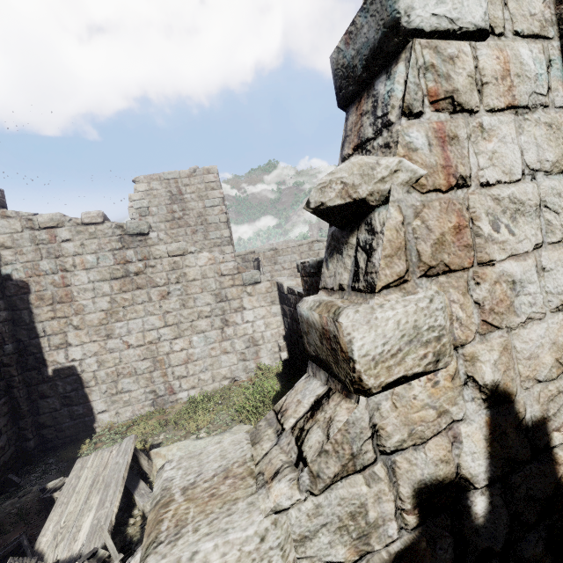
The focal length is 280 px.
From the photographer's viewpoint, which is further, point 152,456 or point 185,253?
point 185,253

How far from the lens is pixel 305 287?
688 cm

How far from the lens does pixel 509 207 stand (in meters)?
1.87

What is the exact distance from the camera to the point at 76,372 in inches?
357

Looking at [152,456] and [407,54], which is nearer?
[407,54]

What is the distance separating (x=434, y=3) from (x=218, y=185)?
1418 centimetres

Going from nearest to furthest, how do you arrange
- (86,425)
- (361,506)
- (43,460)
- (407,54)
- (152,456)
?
1. (361,506)
2. (407,54)
3. (152,456)
4. (43,460)
5. (86,425)

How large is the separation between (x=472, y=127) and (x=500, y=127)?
0.82 ft

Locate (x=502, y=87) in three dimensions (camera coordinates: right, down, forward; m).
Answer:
(1.46, -1.28, 1.86)

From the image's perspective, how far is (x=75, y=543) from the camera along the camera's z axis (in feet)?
14.7

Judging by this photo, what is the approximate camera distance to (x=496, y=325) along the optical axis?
1.84 m

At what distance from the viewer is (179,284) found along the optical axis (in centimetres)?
996

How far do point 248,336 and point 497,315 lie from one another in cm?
940

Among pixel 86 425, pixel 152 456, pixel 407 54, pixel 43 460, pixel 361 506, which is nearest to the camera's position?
pixel 361 506

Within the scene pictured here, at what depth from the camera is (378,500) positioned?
156 centimetres

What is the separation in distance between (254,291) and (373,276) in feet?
30.5

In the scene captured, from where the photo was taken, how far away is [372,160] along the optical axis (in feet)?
5.42

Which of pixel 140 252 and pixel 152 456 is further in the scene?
pixel 140 252

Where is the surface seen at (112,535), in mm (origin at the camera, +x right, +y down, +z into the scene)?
(-2984, 4473, 4961)

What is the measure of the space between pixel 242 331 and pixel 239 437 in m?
8.69

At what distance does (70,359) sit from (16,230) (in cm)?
431

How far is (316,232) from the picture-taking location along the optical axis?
71625mm

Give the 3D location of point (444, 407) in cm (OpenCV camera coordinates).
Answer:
(99, 76, 171)
